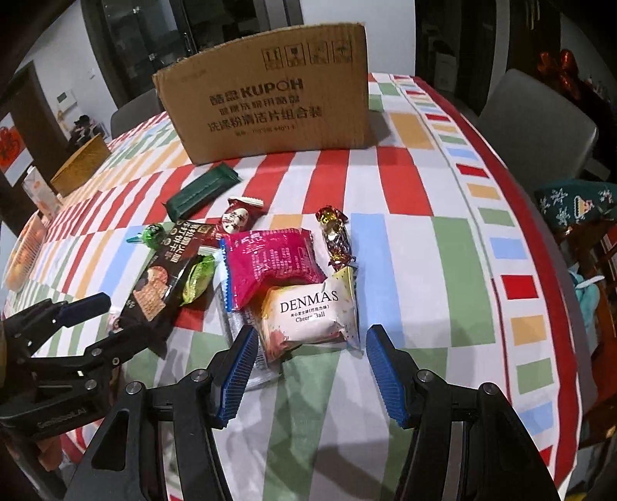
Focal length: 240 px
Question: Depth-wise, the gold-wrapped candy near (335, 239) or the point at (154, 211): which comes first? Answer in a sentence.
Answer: For the gold-wrapped candy near (335, 239) versus the point at (154, 211), closer to the camera is the gold-wrapped candy near (335, 239).

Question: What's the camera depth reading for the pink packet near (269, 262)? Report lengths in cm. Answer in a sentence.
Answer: In camera coordinates, the pink packet near (269, 262) has a depth of 14.1 cm.

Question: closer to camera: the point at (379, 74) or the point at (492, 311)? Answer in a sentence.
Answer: Of the point at (379, 74) and the point at (492, 311), the shallower in depth is the point at (492, 311).

